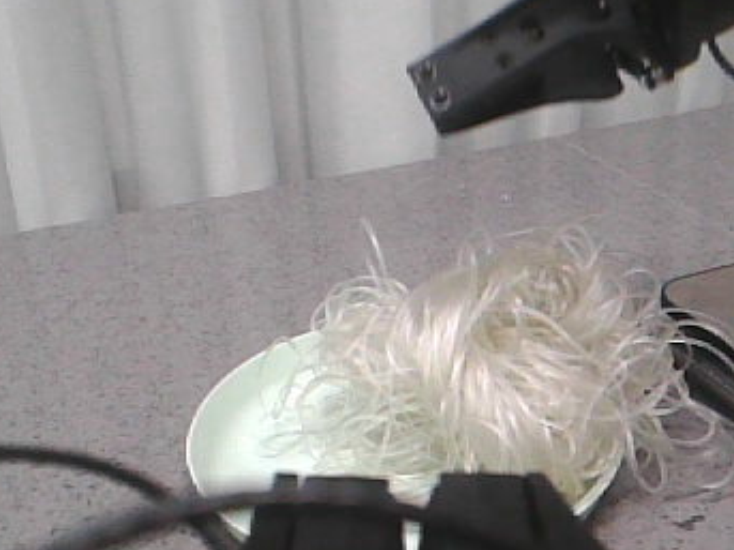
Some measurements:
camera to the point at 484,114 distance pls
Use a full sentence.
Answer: In camera coordinates, the point at 484,114 has a depth of 36.4 centimetres.
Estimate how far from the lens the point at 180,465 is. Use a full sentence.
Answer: The camera sees the point at 180,465 at a depth of 46.4 centimetres.
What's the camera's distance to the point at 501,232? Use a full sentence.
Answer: The point at 501,232 lies at roughly 67.1 centimetres from the camera.
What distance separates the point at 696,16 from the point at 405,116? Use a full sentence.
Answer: Measured in 3D, the distance from the point at 696,16 to the point at 405,116 is 45.1 centimetres.
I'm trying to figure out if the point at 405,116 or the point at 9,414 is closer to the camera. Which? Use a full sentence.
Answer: In this photo, of the point at 405,116 and the point at 9,414, the one closer to the camera is the point at 9,414.
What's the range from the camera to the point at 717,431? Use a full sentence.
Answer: From the look of it, the point at 717,431 is 45.5 centimetres from the camera.
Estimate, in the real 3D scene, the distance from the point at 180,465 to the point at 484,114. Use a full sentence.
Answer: The point at 180,465 and the point at 484,114 are 21.1 centimetres apart.
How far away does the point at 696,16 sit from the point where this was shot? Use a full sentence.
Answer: Seen from the camera, the point at 696,16 lies at a depth of 34.1 centimetres.
